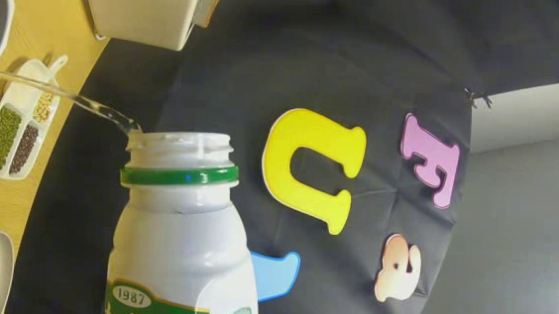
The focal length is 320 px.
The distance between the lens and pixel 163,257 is 81 millimetres.
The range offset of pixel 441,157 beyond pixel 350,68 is 183 millimetres.
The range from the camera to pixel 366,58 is 1173 millimetres.
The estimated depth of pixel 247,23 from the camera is 965 millimetres.
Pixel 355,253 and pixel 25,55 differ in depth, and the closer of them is pixel 25,55.
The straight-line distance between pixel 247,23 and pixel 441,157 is 961 millimetres.
